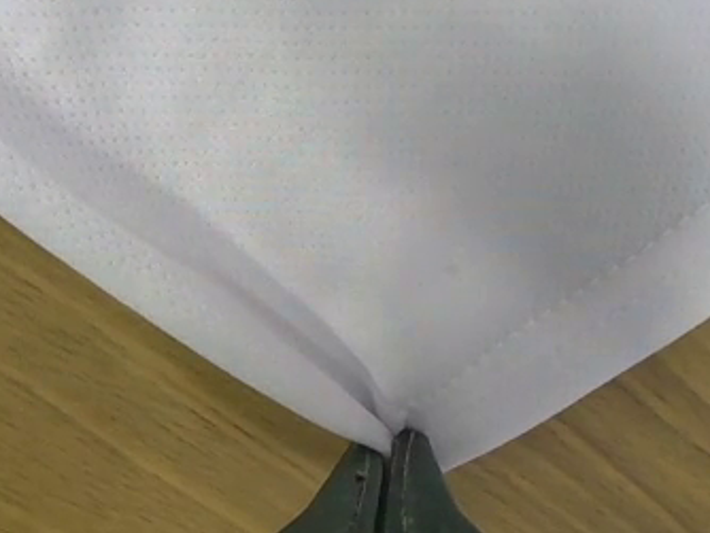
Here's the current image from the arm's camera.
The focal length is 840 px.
Looking at this photo, would you say the spot at pixel (298,325) is nearer to the camera than the spot at pixel (691,107)?
No

Looking at this photo, would you say the spot at pixel (145,100) is nearer to the camera than the spot at pixel (11,472)?
Yes

Tell me the distance from the camera to the spot at pixel (345,300).
~13.4 cm

I want to know how far the spot at pixel (86,442) is from the camera.
~15.0 cm

How far into the scene is the spot at pixel (368,349), counting from the camera?
~13.8 cm

